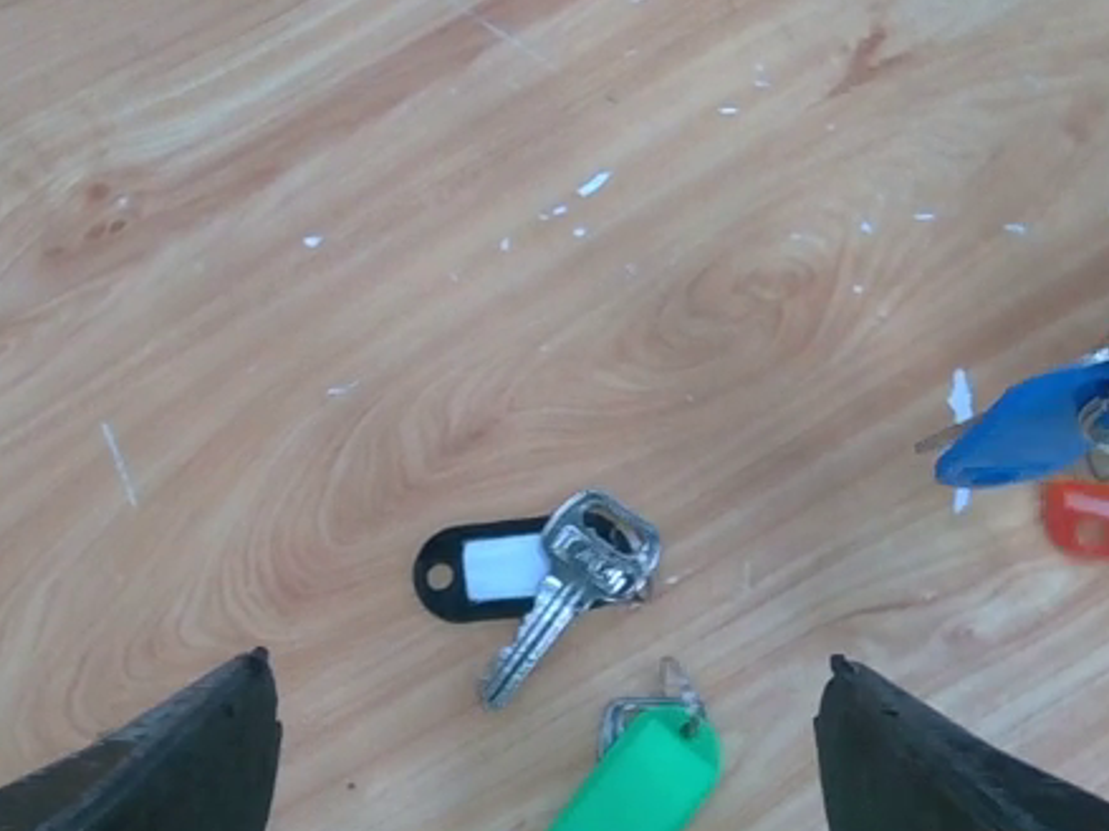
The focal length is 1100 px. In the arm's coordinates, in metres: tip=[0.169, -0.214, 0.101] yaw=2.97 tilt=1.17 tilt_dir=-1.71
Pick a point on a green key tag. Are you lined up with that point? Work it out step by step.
Green key tag: at (615, 829)
Spot straight below the gripper: (577, 749)
Gap right in the image ≈ 0.008 m
Gap up in the image ≈ -0.017 m
Image right, in the arm's axes = (cos(yaw), sin(yaw)) = (cos(2.97), sin(2.97)) = (-0.985, 0.171)
Image up, in the arm's axes = (-sin(yaw), cos(yaw)) = (-0.171, -0.985)
Move = gap right × image right + gap up × image up = 0.008 × (-0.985, 0.171) + (-0.017) × (-0.171, -0.985) = (-0.005, 0.018) m
New position = tip + move = (0.169, -0.214) + (-0.005, 0.018) = (0.164, -0.196) m
Distance to move = √((-0.005)² + 0.018²) = 0.019 m
Lined up (within 0.02 m)? 0.019 < 0.02, so yes
